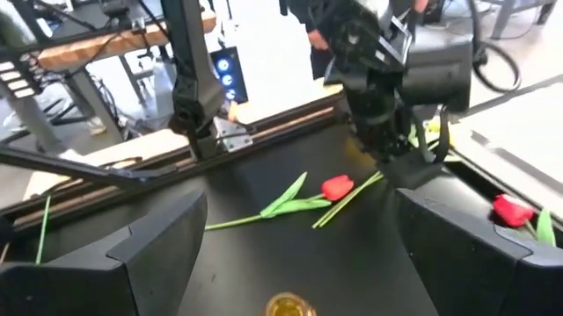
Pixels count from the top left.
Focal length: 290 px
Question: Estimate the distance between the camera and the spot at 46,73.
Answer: 1.32 meters.

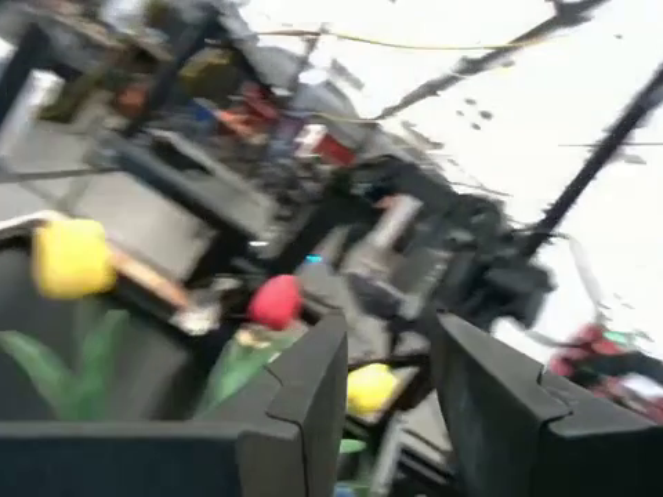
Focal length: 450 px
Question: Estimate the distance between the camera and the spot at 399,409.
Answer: 0.86 meters.

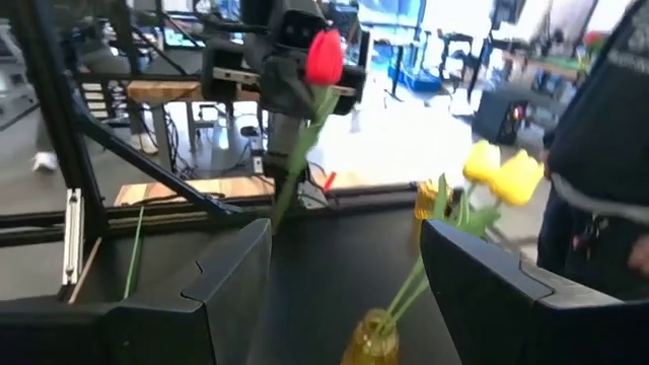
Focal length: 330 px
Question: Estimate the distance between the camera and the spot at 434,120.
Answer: 4.18 meters.

